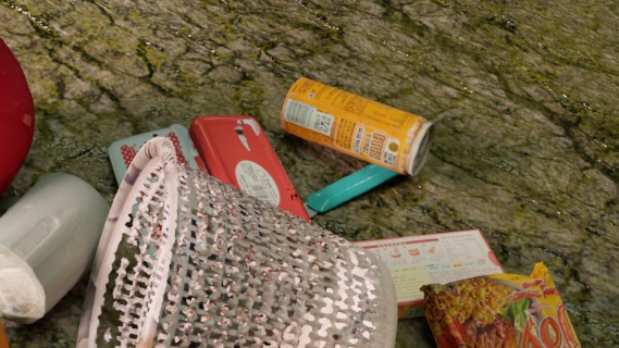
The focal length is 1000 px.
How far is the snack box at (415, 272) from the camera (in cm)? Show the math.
Edges: (398, 314), (499, 261)
Real size ≈ 10.3 cm
Size in pixels = √((499 - 398)² + (314 - 261)²) = 114 px
Distance from the camera = focal length · real size / size in pixels = 1000 · 10.3 / 114 = 90.4 cm
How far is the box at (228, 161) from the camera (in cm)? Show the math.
Edges: (107, 151), (294, 188)
Real size ≈ 17.5 cm
Size in pixels = √((294 - 107)² + (188 - 151)²) = 191 px
Distance from the camera = focal length · real size / size in pixels = 1000 · 17.5 / 191 = 91.6 cm
